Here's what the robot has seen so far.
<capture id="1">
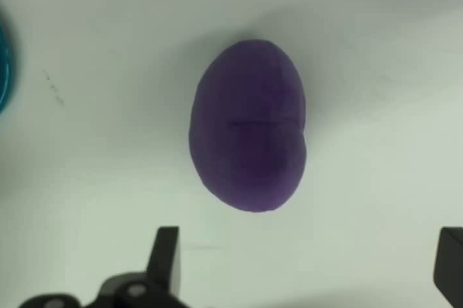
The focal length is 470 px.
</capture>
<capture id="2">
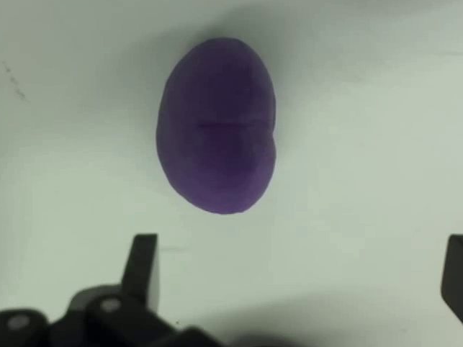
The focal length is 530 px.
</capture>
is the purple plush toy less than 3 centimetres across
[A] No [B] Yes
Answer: [A] No
